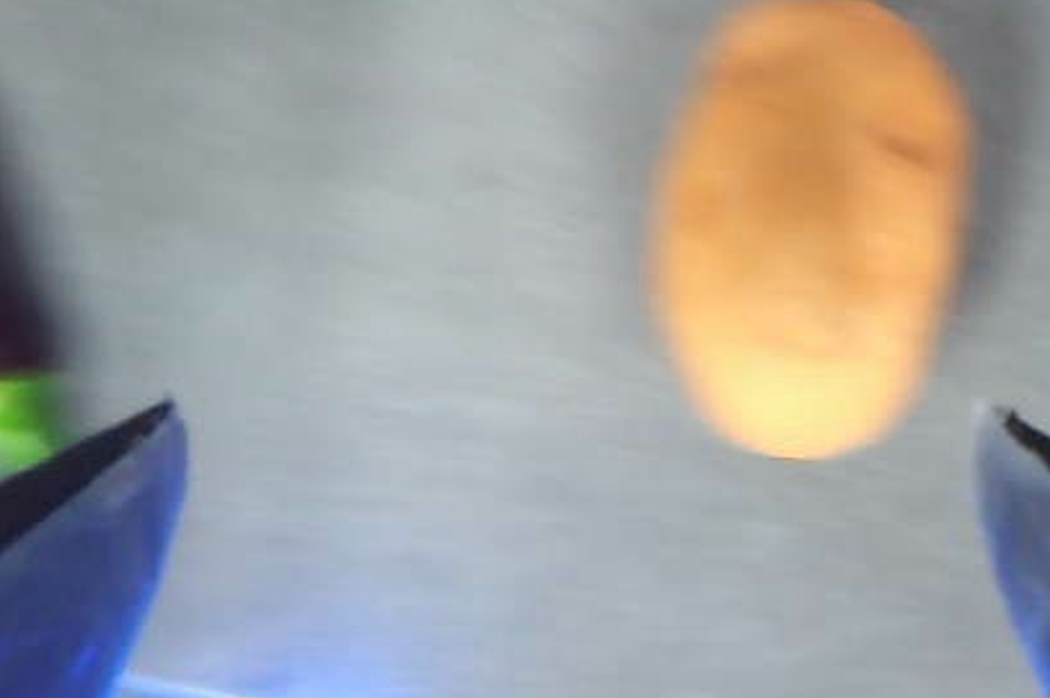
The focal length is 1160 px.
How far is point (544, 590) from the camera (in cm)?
29.0
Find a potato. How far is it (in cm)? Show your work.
Location: (813, 221)
Endpoints: (657, 190), (960, 257)
Size in pixels = √((960 − 657)² + (257 − 190)²) = 310 px
Physical size ≈ 6.2 cm
Distance from the camera = focal length × physical size ÷ size in pixels = 1160 × 6.2 ÷ 310 = 23.2 cm
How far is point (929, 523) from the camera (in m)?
0.262
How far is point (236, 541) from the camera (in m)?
0.318
